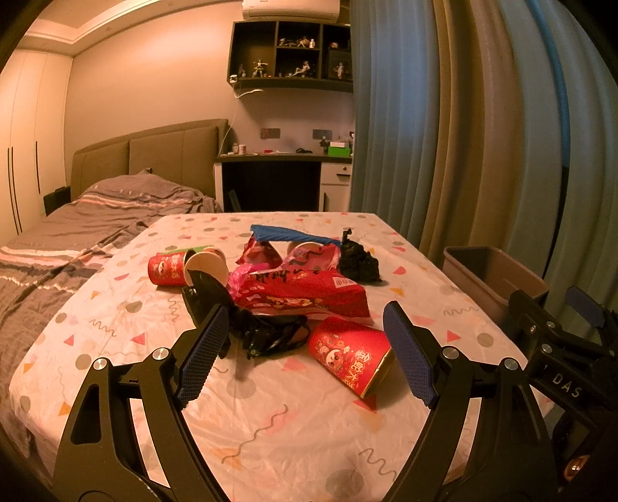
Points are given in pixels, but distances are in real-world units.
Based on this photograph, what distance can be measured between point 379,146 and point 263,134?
1182 millimetres

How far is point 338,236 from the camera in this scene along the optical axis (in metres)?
0.61

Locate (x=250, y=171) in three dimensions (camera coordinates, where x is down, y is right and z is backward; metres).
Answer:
(-0.577, -0.433, -1.707)

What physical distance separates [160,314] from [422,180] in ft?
2.64

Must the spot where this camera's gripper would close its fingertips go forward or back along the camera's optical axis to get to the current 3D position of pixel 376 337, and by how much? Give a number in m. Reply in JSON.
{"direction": "forward", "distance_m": 0.084}

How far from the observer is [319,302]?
23.3 cm

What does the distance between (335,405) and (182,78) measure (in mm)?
2408

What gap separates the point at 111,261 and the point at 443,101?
1.03m

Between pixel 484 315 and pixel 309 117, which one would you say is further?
pixel 309 117

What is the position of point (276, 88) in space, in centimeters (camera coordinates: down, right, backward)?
(-136.7, -26.3, -169.8)

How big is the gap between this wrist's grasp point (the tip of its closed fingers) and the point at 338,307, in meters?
0.11

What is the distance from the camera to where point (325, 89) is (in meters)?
1.72

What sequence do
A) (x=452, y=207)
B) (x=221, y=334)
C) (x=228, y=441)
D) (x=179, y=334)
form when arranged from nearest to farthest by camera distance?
1. (x=221, y=334)
2. (x=228, y=441)
3. (x=179, y=334)
4. (x=452, y=207)

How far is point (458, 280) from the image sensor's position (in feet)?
1.34

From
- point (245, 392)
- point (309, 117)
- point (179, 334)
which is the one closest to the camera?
point (245, 392)

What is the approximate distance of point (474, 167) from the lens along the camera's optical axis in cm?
52.5

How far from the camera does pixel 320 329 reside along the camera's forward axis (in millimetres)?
244

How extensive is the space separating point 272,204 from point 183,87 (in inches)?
55.48

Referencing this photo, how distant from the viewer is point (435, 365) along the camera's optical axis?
69 mm

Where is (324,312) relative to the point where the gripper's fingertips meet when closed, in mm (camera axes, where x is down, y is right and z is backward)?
(38, 19, -120)

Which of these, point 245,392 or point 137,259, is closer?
point 245,392

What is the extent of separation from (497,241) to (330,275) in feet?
1.87

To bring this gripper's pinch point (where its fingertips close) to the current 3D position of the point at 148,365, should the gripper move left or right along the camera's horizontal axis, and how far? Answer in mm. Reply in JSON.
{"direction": "left", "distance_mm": 58}

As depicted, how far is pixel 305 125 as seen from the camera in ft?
6.19

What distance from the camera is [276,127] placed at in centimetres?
186.1

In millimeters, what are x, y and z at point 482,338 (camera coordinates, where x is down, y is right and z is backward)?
(141, 268, -266)

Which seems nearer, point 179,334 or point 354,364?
point 354,364
